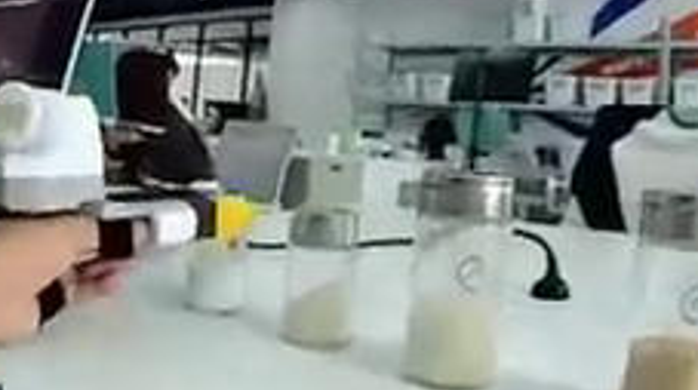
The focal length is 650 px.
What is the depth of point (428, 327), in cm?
33.7
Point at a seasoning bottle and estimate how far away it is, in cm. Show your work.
Position in the image: (459, 204)
Endpoints: (414, 276), (500, 284)
Apparent span = √((500 - 414)² + (284 - 276)²) = 86 px
Physical span ≈ 4.7 cm
Depth = focal length × physical span / apparent span = 650 × 4.7 / 86 = 35.5 cm
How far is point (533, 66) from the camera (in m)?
3.905
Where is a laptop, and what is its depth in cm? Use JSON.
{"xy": [29, 10], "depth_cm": 83.8}
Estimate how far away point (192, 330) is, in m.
0.398
